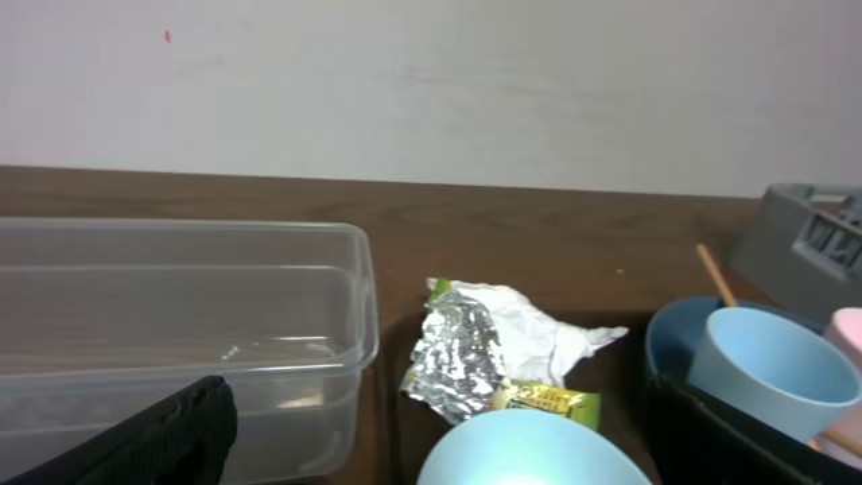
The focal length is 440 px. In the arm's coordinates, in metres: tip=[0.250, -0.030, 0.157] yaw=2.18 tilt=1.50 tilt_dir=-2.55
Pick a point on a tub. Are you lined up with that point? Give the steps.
Tub: at (175, 310)
Spot straight below the gripper: below the picture
Gap right in the picture ≈ -0.166 m
Gap up in the picture ≈ 0.178 m
Picture right, in the arm's axes = (cos(yaw), sin(yaw)) = (cos(2.18), sin(2.18)) = (-0.572, 0.820)
Picture up, in the arm's axes = (-sin(yaw), cos(yaw)) = (-0.820, -0.572)
Move = gap right · picture right + gap up · picture up = -0.166 · (-0.572, 0.820) + 0.178 · (-0.820, -0.572) = (-0.051, -0.238) m
Target = tip + move = (0.250, -0.030) + (-0.051, -0.238) = (0.199, -0.268) m
Length of the move = √((-0.051)² + (-0.238)²) = 0.243 m
Lined up (within 0.02 m)? 0.243 ≥ 0.02, so no
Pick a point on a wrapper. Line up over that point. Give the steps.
Wrapper: at (470, 342)
Spot straight below the gripper: below the picture
Gap right in the picture ≈ 0.045 m
Gap up in the picture ≈ 0.167 m
Picture right, in the arm's axes = (cos(yaw), sin(yaw)) = (cos(2.18), sin(2.18)) = (-0.572, 0.820)
Picture up, in the arm's axes = (-sin(yaw), cos(yaw)) = (-0.820, -0.572)
Move = gap right · picture right + gap up · picture up = 0.045 · (-0.572, 0.820) + 0.167 · (-0.820, -0.572) = (-0.163, -0.059) m
Target = tip + move = (0.250, -0.030) + (-0.163, -0.059) = (0.087, -0.089) m
Length of the move = √((-0.163)² + (-0.059)²) = 0.173 m
Lined up to begin with (within 0.02 m)? 0.173 ≥ 0.02, so no
